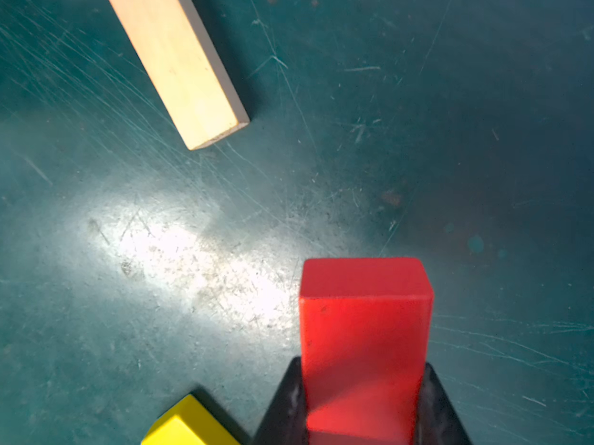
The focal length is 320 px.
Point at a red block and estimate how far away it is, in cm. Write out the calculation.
Position in the image: (364, 299)
Opposite edges: (302, 369), (423, 368)
Size in pixels = √((423 − 302)² + (369 − 368)²) = 121 px
Actual size ≈ 2.9 cm
Depth = focal length × actual size ÷ size in pixels = 320 × 2.9 ÷ 121 = 7.7 cm
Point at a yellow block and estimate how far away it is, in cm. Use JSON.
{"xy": [189, 442], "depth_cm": 16.5}
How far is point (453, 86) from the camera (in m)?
0.138
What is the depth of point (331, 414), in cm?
8.2
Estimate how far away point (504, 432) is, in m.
0.170
